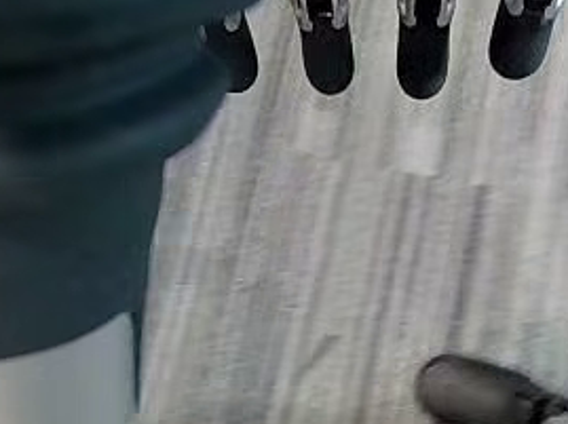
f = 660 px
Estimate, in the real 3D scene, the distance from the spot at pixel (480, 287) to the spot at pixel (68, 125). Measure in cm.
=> approx 58.8 centimetres
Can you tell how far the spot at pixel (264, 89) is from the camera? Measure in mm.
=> It's about 663 millimetres away.
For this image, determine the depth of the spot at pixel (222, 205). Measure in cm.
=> That's 65.2 centimetres.
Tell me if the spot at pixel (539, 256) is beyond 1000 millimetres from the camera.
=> no
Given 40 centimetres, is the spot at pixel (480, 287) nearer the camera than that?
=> no
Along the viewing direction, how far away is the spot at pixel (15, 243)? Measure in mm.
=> 62 millimetres or so.
